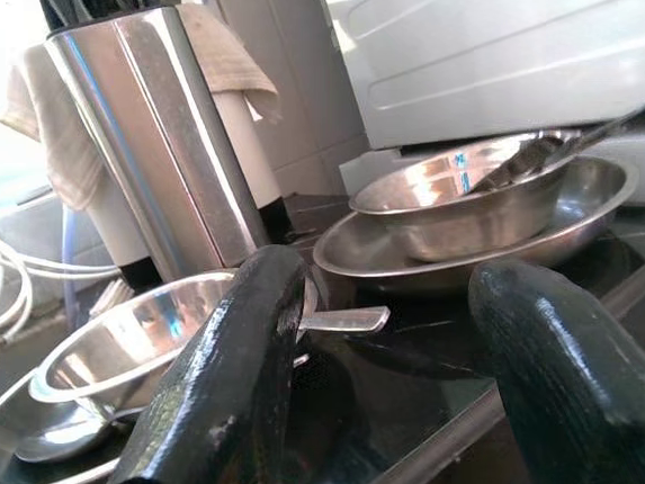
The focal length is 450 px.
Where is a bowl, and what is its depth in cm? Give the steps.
Pixel: (108, 367)
Edges: (69, 401), (233, 270)
Size in the image = sqrt((233 - 69)^2 + (401 - 270)^2) = 210 px
Physical size: about 11.8 cm
Distance from the camera = focal length * physical size / size in the image = 450 * 11.8 / 210 = 25.3 cm
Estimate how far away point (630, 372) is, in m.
0.059
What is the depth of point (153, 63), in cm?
37.2
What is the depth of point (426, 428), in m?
0.176
